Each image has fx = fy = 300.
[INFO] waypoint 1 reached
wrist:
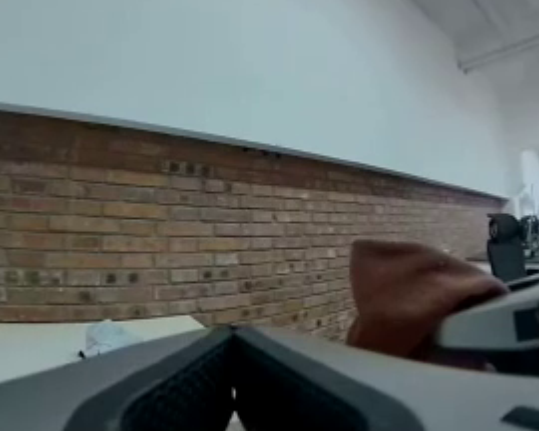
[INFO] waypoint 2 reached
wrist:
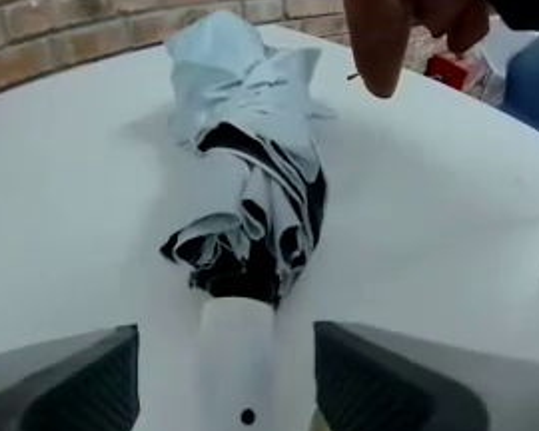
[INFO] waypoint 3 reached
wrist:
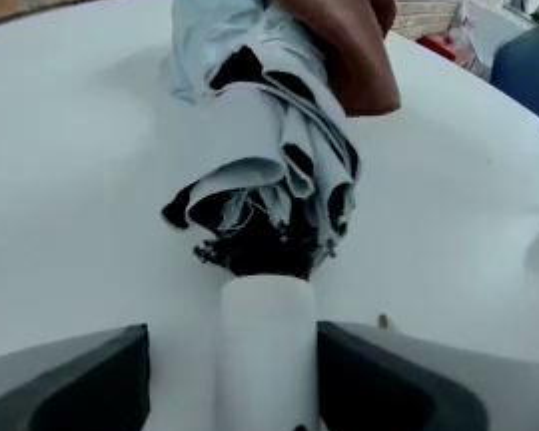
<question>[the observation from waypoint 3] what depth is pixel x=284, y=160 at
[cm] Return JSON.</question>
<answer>{"answer_cm": 10.9}</answer>
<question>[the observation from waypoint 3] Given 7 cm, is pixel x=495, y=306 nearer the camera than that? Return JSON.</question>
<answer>{"answer": false}</answer>
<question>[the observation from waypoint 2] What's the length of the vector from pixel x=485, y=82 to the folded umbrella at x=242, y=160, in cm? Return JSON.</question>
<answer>{"answer_cm": 197.9}</answer>
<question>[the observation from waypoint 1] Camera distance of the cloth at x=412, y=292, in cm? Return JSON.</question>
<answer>{"answer_cm": 19.2}</answer>
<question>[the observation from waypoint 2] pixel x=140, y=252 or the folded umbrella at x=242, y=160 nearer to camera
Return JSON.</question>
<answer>{"answer": "folded umbrella at x=242, y=160"}</answer>
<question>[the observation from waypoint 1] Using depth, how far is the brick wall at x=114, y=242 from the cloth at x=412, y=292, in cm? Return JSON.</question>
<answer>{"answer_cm": 103.2}</answer>
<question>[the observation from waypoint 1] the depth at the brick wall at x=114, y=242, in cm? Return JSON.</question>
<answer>{"answer_cm": 100.0}</answer>
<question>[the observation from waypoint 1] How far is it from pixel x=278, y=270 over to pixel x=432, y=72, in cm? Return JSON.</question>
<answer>{"answer_cm": 232.3}</answer>
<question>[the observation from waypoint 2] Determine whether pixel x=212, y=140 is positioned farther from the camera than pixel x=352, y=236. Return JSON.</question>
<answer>{"answer": false}</answer>
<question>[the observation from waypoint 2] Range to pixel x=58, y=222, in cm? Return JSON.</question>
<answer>{"answer_cm": 19.4}</answer>
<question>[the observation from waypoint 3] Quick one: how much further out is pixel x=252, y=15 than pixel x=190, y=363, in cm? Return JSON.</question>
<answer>{"answer_cm": 3.6}</answer>
